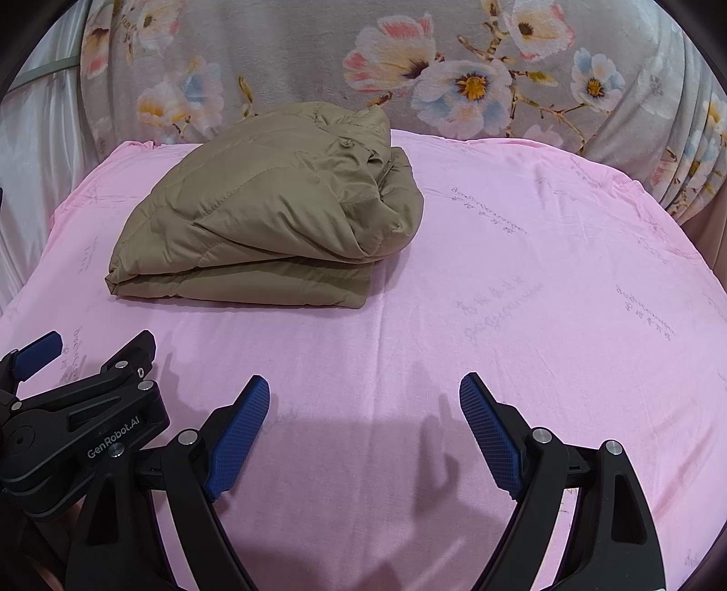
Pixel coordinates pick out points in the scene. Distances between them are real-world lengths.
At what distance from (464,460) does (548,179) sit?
507 millimetres

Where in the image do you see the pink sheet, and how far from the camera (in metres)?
[568, 296], 0.196 metres

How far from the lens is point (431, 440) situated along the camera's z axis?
122 mm

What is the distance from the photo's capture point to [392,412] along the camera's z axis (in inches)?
5.22

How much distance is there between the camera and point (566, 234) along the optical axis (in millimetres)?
273

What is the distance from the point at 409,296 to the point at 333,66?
0.50 meters

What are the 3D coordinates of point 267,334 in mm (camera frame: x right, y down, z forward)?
(-61, 19, 166)

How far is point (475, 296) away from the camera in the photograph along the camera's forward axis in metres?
0.19

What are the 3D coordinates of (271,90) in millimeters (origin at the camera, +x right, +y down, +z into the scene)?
(-190, -435, 426)

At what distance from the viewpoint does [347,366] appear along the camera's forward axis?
0.15 meters

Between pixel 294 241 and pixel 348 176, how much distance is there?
65 mm

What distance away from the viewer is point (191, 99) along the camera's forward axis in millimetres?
411

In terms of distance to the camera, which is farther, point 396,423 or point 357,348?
point 357,348

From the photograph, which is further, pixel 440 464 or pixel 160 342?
pixel 160 342

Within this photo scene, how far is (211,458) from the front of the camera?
2.46 inches

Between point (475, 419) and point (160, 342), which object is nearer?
point (475, 419)

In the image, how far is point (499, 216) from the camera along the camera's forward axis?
29.0 centimetres

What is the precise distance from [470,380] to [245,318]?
0.14 metres
